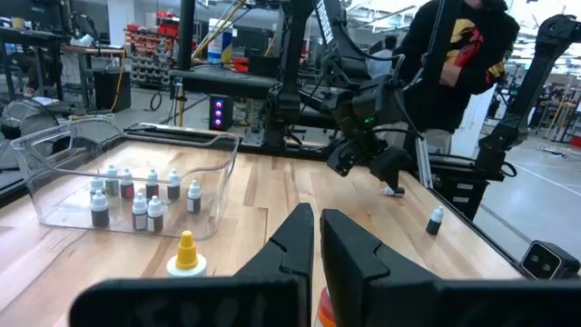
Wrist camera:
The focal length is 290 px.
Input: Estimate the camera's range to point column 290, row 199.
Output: It's about 43.3 cm away.
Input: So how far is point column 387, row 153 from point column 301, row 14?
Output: Roughly 33.5 cm in a straight line.
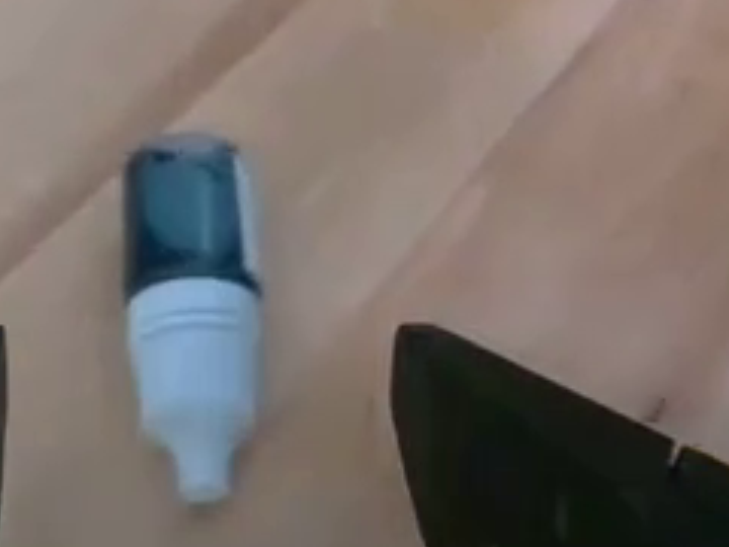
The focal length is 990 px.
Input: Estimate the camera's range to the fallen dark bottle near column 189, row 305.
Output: It's about 12.3 cm away.
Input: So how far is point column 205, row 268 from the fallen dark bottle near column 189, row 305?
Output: Roughly 0.5 cm in a straight line.
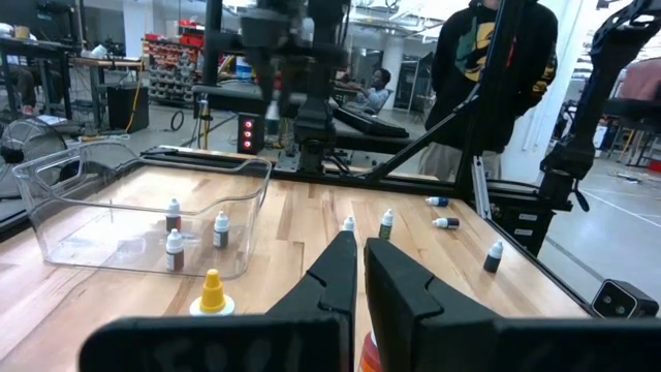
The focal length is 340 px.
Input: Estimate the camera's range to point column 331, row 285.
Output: It's about 6.9 cm away.
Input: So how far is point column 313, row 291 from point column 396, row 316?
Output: Roughly 1.9 cm in a straight line.
